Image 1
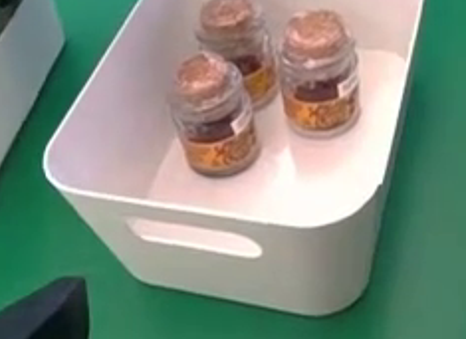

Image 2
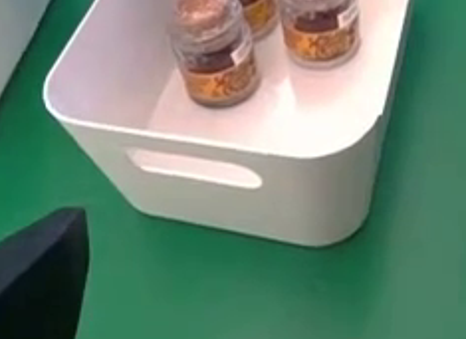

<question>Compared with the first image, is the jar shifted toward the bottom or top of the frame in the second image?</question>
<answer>Top</answer>
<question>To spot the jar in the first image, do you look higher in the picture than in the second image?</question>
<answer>No</answer>
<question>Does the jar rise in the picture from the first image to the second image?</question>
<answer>Yes</answer>
